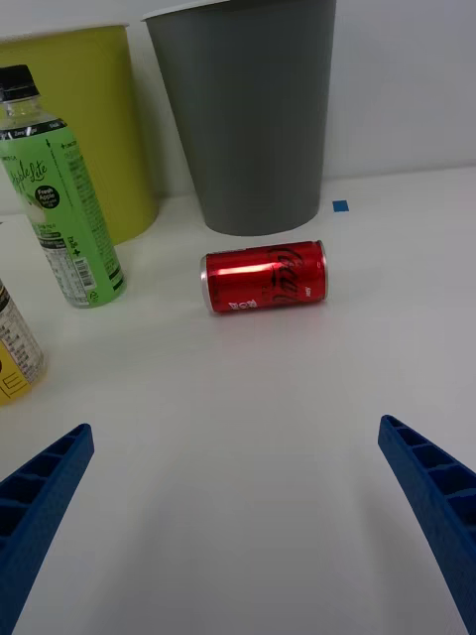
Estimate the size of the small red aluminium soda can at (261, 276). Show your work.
Real size ≈ 10.3 cm
Edges: (203, 284), (327, 269)
Size in pixels = sqrt((327 - 203)^2 + (284 - 269)^2) = 125 px
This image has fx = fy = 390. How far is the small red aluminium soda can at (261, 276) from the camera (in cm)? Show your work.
Depth = focal length * real size / size in pixels = 390 * 10.3 / 125 = 32.1 cm
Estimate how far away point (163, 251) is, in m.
0.48
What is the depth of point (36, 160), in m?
0.30
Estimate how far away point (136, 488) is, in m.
0.23
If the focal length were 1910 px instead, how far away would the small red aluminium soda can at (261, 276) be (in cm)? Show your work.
Depth = focal length * real size / size in pixels = 1910 * 10.3 / 125 = 157.4 cm
